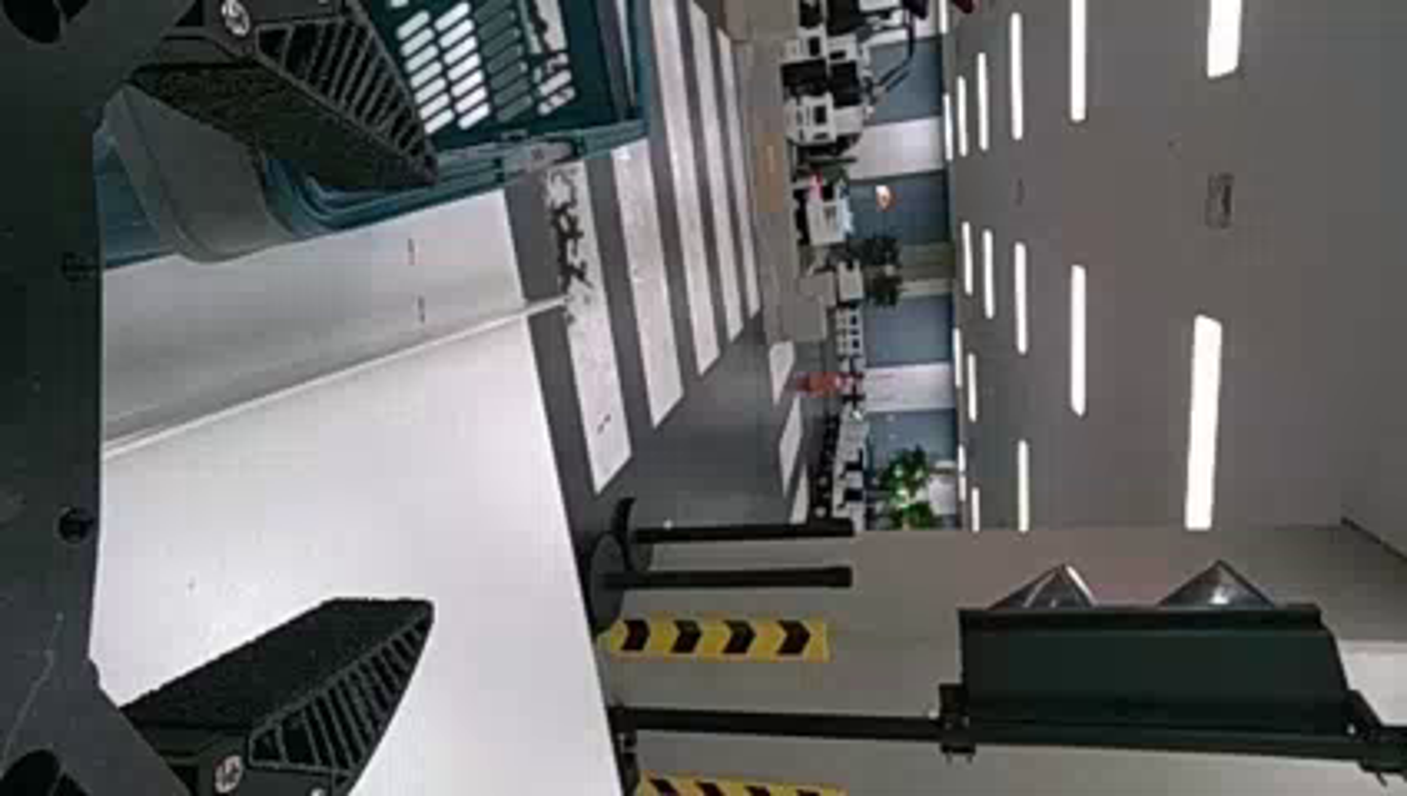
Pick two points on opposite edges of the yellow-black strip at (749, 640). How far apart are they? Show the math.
Physical span ≈ 77.4 cm
Edge pixels: (608, 637), (827, 643)
Apparent span = √((827 - 608)² + (643 - 637)²) = 219 px
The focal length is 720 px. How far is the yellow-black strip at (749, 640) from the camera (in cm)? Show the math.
Distance = focal length · physical span / apparent span = 720 · 77.4 / 219 = 254.5 cm
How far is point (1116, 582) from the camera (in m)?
2.483
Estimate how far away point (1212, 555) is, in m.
2.560
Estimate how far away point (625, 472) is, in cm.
292.4
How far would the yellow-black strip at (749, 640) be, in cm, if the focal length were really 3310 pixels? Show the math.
Distance = focal length · physical span / apparent span = 3310 · 77.4 / 219 = 1169.8 cm
